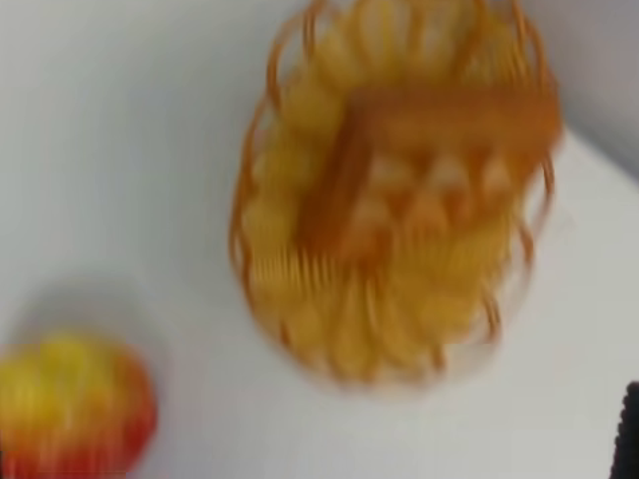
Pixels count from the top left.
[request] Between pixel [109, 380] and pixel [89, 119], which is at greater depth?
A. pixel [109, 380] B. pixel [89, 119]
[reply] B.
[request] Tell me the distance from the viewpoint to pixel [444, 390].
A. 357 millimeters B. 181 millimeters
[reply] A.
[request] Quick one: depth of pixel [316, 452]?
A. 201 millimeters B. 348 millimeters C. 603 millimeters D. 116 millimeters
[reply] B.
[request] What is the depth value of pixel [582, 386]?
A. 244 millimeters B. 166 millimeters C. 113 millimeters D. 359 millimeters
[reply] D.
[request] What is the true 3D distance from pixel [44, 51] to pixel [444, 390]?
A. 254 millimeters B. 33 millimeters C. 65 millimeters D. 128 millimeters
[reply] A.
